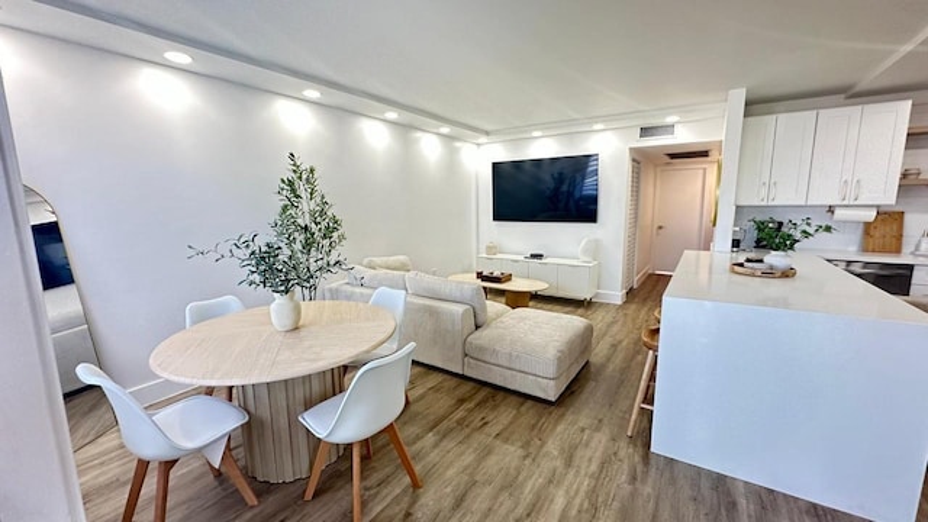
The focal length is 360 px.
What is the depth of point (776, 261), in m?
2.566
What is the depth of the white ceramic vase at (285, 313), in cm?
203.4
